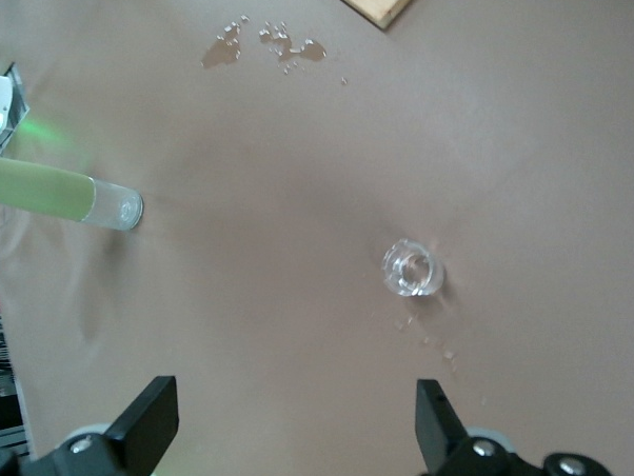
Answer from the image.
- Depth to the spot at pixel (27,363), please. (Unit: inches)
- approx. 31.0 inches
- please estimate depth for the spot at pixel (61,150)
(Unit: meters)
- approx. 0.852 meters
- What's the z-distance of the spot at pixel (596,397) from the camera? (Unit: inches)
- approx. 13.2 inches
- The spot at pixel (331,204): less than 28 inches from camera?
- yes
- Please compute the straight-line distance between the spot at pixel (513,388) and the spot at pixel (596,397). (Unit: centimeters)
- approx. 6.5 centimeters
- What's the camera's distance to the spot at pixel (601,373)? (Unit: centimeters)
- approx. 33.7 centimeters
